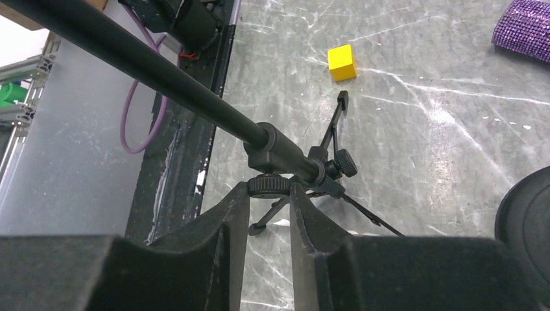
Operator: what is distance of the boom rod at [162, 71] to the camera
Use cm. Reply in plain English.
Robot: The estimated depth of the boom rod at [162, 71] from the camera is 8.3cm.
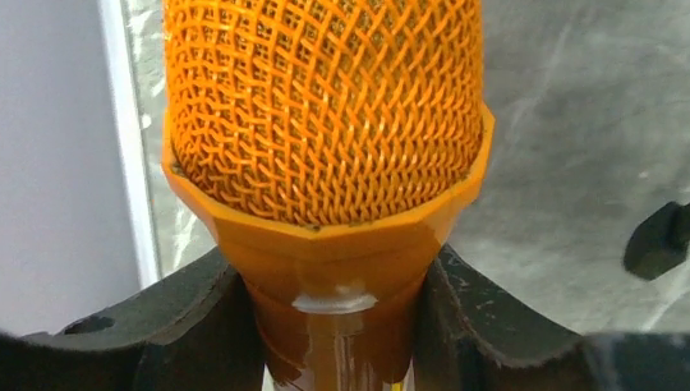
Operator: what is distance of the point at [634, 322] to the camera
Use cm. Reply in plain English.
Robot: The estimated depth of the point at [634, 322] from the camera is 16.8cm.
